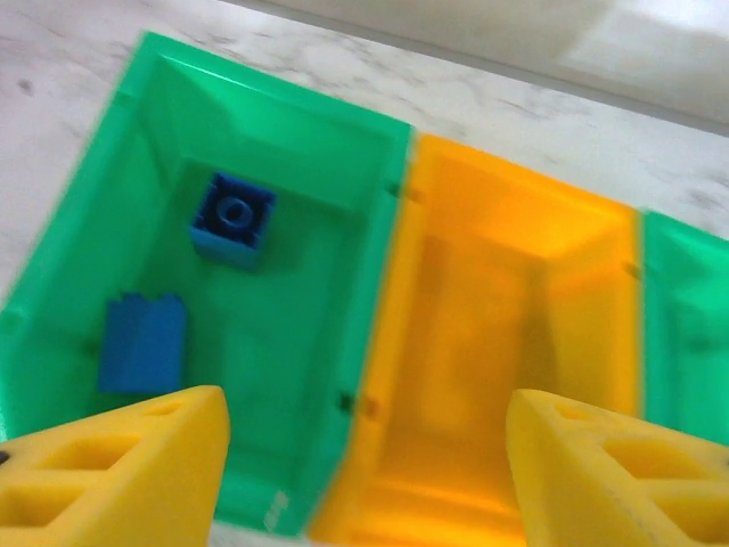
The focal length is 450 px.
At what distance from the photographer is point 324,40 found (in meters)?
0.30

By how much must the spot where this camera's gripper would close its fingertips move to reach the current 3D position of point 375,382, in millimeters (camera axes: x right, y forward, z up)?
(4, 68, -11)

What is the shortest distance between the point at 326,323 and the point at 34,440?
0.524 feet

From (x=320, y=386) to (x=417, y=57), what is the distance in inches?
9.61

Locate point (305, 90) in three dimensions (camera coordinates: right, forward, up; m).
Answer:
(-0.025, 0.191, 0.078)

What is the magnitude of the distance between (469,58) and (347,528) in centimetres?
32.2

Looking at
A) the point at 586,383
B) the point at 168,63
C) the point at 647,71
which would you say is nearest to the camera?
the point at 168,63

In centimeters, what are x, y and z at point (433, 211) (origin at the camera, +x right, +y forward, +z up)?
(3.8, 24.4, 3.3)

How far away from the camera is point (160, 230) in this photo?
0.23 metres

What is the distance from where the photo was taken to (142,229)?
21.5 centimetres

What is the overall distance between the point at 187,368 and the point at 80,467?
15.5 cm

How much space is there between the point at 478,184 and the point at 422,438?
13.5 cm

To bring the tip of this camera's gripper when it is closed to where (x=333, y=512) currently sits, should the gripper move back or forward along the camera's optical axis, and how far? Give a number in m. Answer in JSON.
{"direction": "forward", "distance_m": 0.078}

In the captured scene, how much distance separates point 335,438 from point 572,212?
0.518 ft

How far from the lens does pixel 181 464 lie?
7.4cm

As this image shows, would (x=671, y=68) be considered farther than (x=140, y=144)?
Yes

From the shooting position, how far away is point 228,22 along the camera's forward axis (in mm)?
284

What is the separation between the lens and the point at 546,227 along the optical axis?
0.24 meters

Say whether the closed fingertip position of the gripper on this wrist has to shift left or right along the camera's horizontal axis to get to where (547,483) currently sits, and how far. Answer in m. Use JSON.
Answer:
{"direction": "right", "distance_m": 0.030}

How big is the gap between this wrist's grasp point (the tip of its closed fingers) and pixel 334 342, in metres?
0.09

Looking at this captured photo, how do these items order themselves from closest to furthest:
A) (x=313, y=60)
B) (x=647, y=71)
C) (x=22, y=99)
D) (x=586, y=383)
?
(x=586, y=383) < (x=22, y=99) < (x=313, y=60) < (x=647, y=71)

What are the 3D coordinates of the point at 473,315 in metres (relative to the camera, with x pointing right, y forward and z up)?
(0.066, 0.265, -0.026)

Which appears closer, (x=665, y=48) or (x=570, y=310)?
(x=570, y=310)

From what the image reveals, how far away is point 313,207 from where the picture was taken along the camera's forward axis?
10.19 inches

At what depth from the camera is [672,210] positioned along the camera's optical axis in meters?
0.34

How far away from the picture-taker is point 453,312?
262 millimetres

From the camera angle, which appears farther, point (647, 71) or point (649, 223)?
point (647, 71)
